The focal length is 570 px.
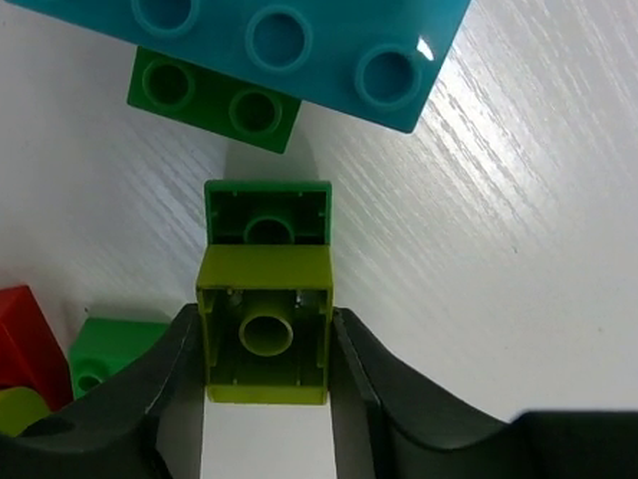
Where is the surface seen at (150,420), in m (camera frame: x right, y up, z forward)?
(-0.023, -0.025, 0.076)

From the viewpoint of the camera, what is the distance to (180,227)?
0.547 ft

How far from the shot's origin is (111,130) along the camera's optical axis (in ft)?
0.499

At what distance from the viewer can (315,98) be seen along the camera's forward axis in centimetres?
8.3

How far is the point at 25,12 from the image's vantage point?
0.137 meters

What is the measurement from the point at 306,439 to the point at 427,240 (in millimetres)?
90

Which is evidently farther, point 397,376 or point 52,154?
point 52,154

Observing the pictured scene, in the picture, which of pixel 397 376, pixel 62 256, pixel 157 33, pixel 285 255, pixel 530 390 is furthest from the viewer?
pixel 530 390

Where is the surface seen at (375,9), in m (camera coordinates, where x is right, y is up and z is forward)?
(0.008, 0.031, 0.077)

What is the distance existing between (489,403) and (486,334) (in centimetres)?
3.0

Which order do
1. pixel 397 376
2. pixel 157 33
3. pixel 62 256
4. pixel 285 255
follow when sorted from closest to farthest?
pixel 157 33 → pixel 397 376 → pixel 285 255 → pixel 62 256

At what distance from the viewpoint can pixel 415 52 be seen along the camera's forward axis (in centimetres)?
7.9

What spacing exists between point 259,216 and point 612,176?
100 millimetres

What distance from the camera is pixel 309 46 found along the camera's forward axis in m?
0.077

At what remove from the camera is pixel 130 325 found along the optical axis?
18.0cm

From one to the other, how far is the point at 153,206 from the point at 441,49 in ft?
0.351

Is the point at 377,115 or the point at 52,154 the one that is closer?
the point at 377,115

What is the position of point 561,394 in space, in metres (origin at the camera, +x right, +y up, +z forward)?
(0.083, -0.053, 0.200)

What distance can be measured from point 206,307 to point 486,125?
8.8 centimetres

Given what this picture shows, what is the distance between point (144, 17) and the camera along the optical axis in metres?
0.075

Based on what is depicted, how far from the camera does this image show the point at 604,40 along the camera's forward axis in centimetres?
14.5

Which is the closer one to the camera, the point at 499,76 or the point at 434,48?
the point at 434,48

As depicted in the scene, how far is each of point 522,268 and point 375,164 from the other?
5.7 centimetres
